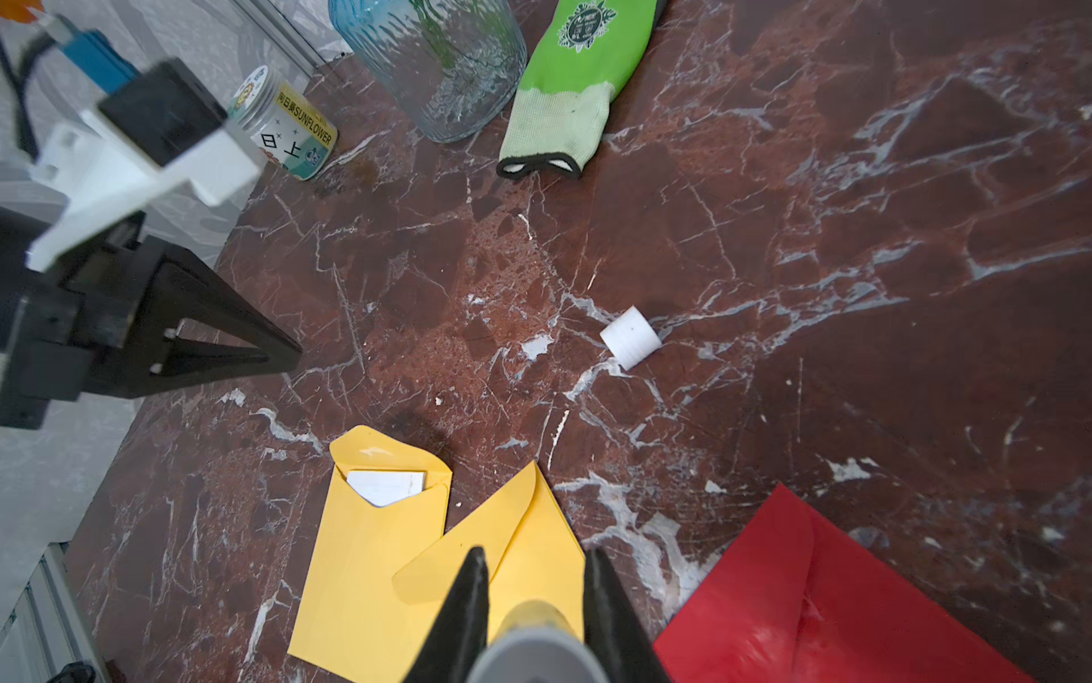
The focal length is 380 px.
### Compute the norm of the vector from the red envelope at (x=798, y=610) to the white cap at (x=631, y=340).
approximately 116 mm

### Width across the white cap at (x=631, y=340), please.
approximately 22 mm

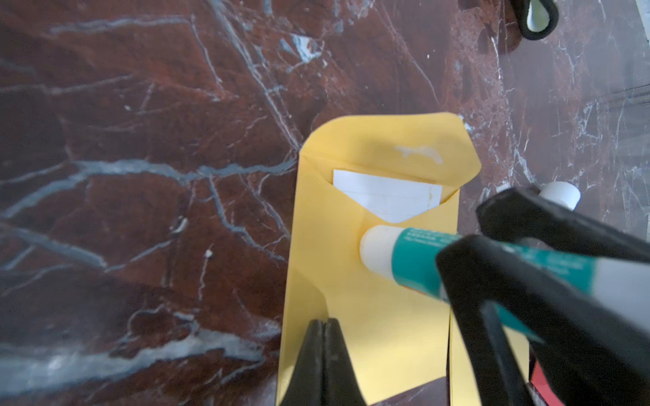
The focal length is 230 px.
### Compute the norm of the vector from the yellow envelope at (x=393, y=322) to the white card at (x=396, y=199).
approximately 59 mm

### Width across the white card, please.
approximately 20 mm

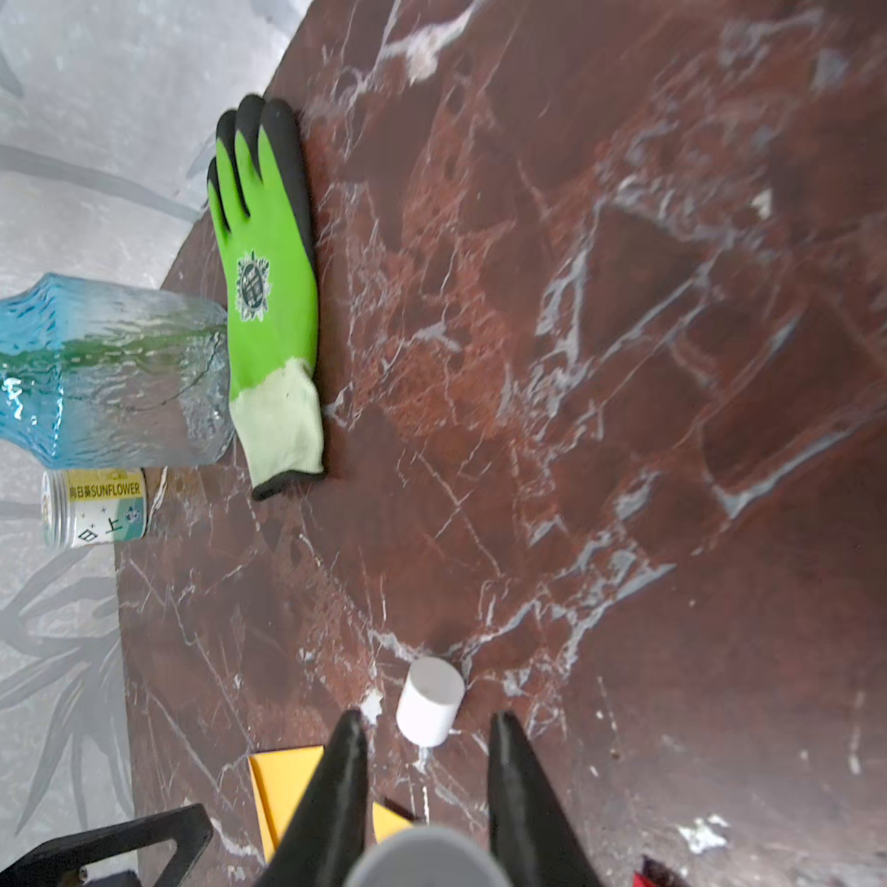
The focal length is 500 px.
### Compute the norm of the vector from the green glove at (x=256, y=171) to the white cap at (x=433, y=691).
approximately 294 mm

